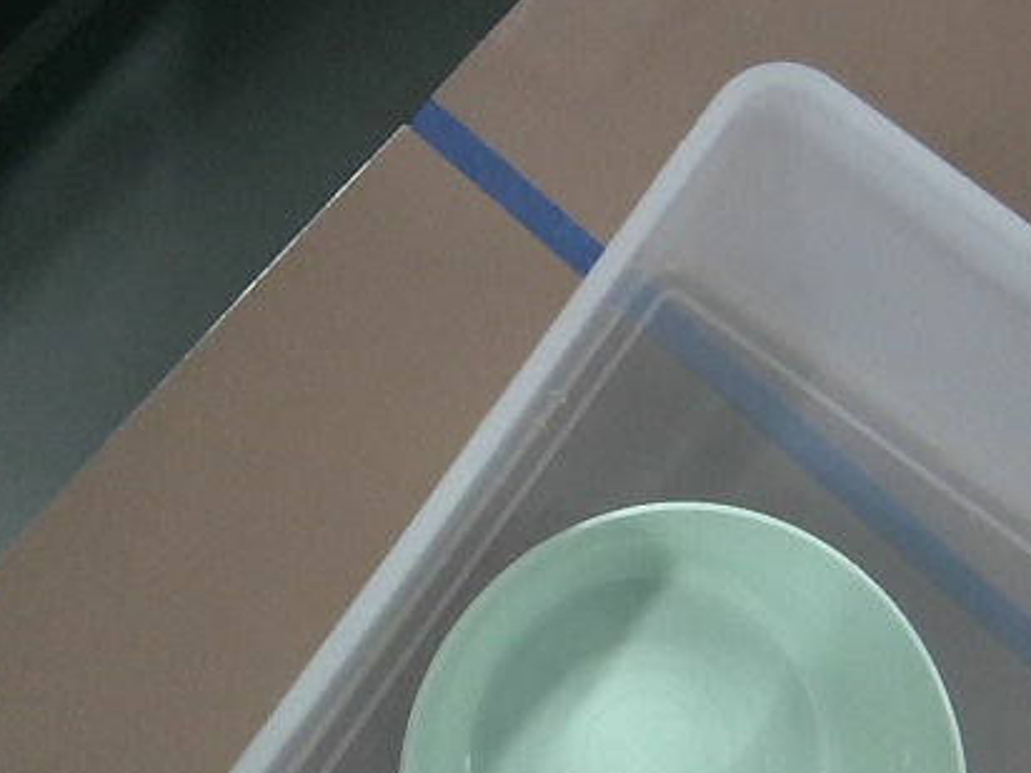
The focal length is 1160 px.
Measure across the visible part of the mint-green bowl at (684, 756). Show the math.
Physical size ≈ 12.1 cm
Opposite edges: (406, 736), (957, 736)
Apparent size = 957 - 406 = 551 px
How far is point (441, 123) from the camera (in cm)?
30.4
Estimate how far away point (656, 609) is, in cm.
29.1
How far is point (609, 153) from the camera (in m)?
0.307
